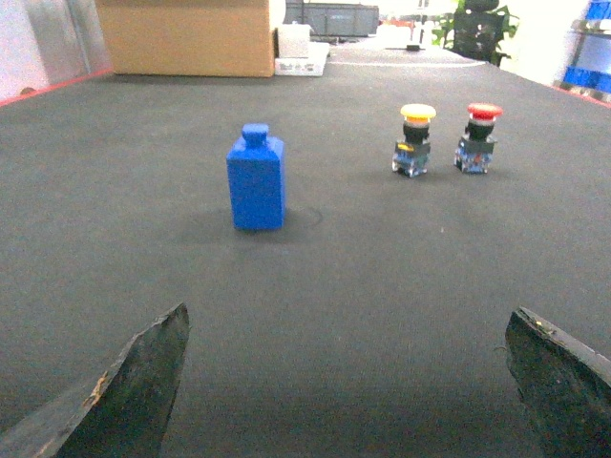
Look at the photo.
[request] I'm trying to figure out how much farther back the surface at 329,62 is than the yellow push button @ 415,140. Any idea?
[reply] Approx. 96.2cm.
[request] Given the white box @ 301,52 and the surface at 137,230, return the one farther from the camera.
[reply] The white box @ 301,52.
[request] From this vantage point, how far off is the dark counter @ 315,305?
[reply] Approx. 28.2cm.
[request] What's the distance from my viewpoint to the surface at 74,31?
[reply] Approx. 107.0cm.
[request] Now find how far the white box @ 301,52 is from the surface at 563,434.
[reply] Approx. 119.6cm.
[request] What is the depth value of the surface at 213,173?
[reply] Approx. 47.9cm.
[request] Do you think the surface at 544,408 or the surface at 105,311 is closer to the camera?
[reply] The surface at 544,408.
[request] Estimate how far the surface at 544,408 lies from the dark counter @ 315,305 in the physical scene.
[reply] Approx. 20.5cm.
